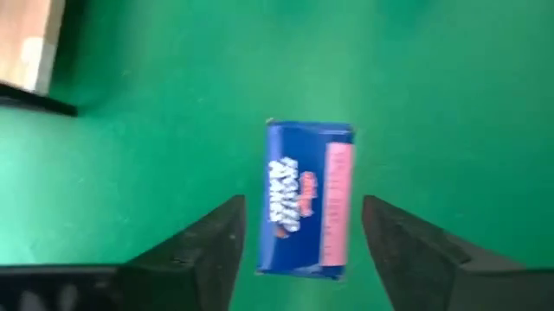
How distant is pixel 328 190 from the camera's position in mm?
132

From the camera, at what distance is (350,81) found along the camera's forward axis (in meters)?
0.261

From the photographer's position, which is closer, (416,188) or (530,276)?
(530,276)

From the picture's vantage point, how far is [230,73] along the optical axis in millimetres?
263

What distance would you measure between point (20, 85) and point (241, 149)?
181mm

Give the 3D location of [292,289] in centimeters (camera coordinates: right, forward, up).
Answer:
(1.1, 24.8, -11.7)

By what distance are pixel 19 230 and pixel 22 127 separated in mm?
96

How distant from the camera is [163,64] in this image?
265 millimetres

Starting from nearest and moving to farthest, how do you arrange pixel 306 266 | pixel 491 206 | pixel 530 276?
1. pixel 530 276
2. pixel 306 266
3. pixel 491 206

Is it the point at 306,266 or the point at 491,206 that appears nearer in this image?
the point at 306,266

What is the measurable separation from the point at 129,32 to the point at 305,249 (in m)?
0.266

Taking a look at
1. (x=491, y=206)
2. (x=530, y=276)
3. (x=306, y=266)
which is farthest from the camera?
(x=491, y=206)

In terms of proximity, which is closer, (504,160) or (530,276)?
(530,276)

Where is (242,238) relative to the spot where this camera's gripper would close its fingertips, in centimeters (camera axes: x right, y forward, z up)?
(-2.3, -1.1, -0.9)

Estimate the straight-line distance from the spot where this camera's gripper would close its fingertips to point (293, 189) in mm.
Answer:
23

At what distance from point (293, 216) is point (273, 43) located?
0.627 ft

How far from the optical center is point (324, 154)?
0.437 ft

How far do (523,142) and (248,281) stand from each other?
0.280m

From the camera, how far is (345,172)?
13.4 cm

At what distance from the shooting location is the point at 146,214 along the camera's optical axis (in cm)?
25.6

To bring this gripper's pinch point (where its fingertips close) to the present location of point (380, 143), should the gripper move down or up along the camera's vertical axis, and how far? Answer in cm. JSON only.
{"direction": "up", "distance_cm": 3.2}

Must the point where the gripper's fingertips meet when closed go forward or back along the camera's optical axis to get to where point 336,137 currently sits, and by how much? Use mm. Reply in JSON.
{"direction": "forward", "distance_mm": 24}

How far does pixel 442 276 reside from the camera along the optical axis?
62 millimetres

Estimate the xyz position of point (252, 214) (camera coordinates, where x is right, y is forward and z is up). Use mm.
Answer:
(-25, 254, -51)

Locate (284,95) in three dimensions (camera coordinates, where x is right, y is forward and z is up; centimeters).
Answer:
(0.4, 26.1, 5.8)

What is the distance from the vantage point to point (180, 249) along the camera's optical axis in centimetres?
6.4

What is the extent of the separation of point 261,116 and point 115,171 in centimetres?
14.5
